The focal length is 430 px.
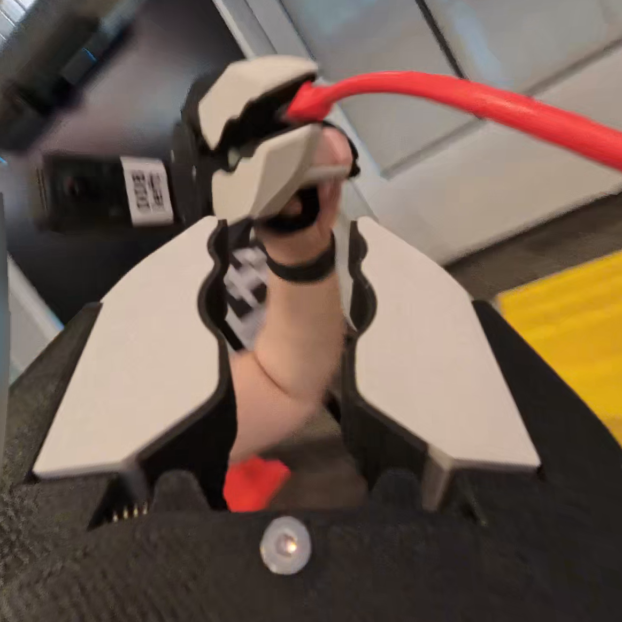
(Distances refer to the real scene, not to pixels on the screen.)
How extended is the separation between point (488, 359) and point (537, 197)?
9.665ft

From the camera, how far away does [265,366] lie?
41.9 centimetres

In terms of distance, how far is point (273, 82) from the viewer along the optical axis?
15.3cm

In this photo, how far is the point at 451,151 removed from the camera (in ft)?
8.566

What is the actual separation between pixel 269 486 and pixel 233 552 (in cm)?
212.5

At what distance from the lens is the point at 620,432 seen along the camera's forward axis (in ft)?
1.009

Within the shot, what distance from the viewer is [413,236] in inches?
115.55

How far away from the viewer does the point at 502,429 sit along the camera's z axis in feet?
0.236

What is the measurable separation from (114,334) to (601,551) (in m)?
0.083

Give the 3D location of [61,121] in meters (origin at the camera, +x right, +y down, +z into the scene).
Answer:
(-1.016, -0.776, 1.613)

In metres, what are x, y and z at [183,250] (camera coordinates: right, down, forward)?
(-0.033, -0.016, 0.108)

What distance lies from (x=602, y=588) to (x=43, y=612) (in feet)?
0.203

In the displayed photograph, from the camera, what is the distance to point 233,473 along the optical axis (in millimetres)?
1985

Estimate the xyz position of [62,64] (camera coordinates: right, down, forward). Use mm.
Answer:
(-895, -889, 1395)

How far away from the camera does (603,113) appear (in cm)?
230.6

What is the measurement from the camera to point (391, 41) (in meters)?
2.451
